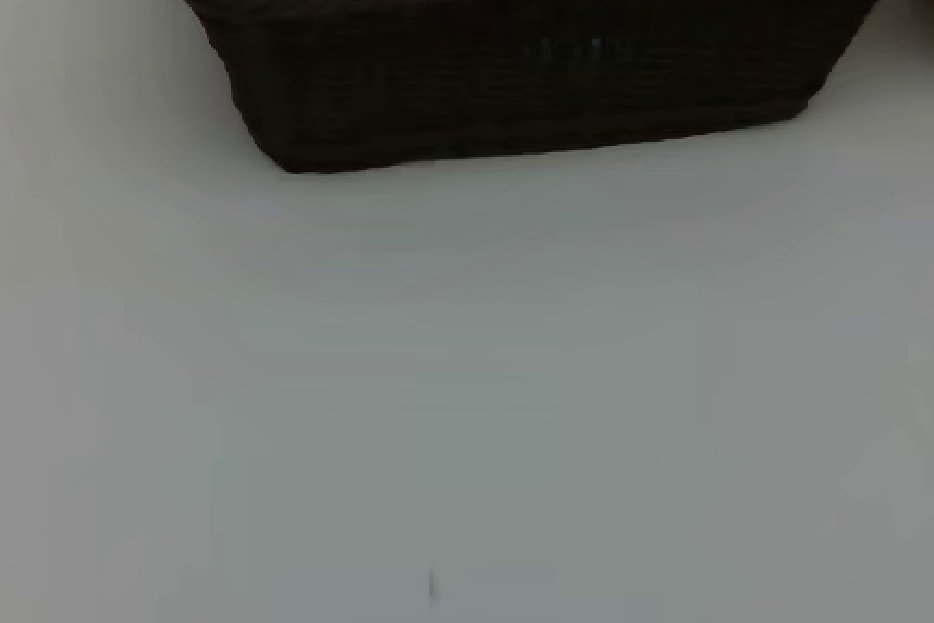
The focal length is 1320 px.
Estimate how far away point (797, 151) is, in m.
0.520
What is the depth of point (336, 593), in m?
0.387
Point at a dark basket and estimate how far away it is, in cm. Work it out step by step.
Location: (580, 44)
Endpoints: (210, 34), (854, 34)
Size in the image = 854 − 210 = 644 px
Physical size ≈ 23.3 cm
Distance from the camera = focal length × physical size / size in the image = 1320 × 23.3 / 644 = 47.8 cm
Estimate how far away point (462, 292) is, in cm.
46.6
